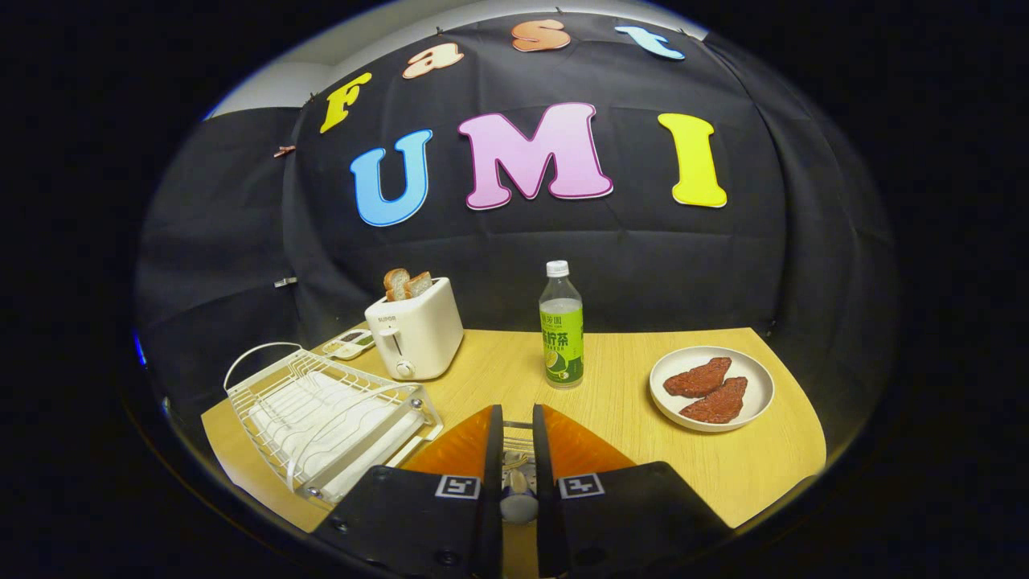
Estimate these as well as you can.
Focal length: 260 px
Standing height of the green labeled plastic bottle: 207 millimetres.
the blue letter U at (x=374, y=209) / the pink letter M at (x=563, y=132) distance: 570 millimetres.
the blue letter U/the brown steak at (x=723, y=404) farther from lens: The blue letter U.
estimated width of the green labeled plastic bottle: 54 millimetres.
